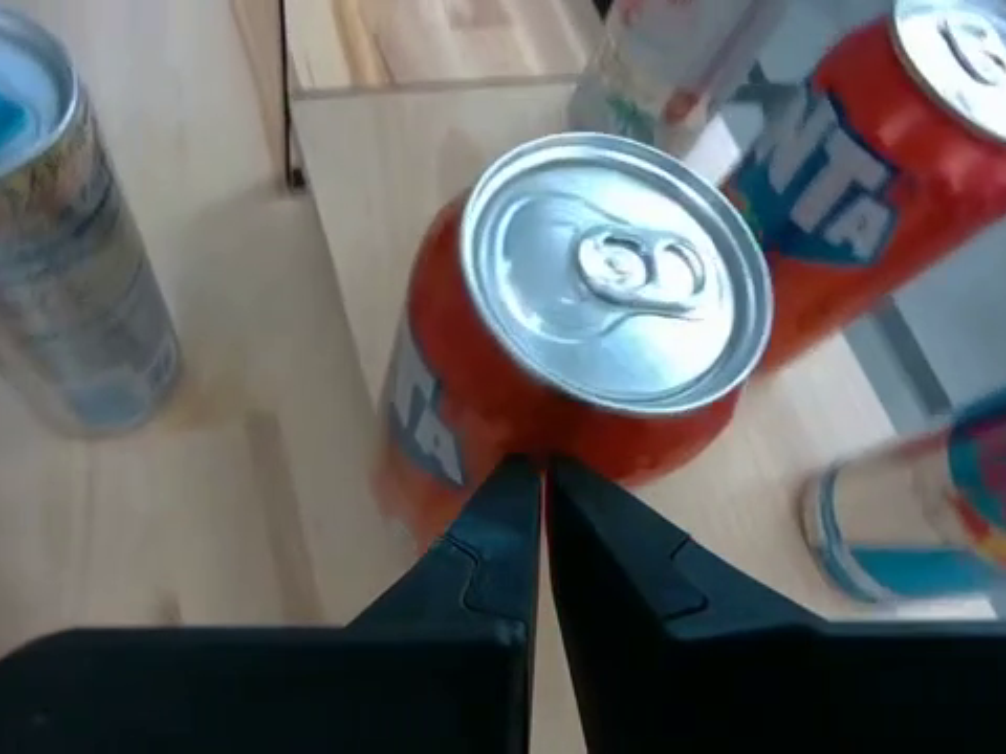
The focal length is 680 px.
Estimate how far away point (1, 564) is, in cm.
21.7
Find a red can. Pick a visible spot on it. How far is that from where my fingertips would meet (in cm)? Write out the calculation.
Where the fingertips would meet: pixel (556, 485), depth ≈ 10.9 cm
Red can: pixel (906, 149), depth ≈ 16.2 cm
Forward = object depth − fingertip depth = 16.2 − 10.9 = 5.3 cm
Right of the fingertips ≈ 8.9 cm
Down from the fingertips ≈ -7.1 cm
Total distance = √(forward² + right² + down²) = √(5.3² + 8.9² + (-7.1)²) = 12.6 cm
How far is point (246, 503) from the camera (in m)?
0.24
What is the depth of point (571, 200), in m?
0.12
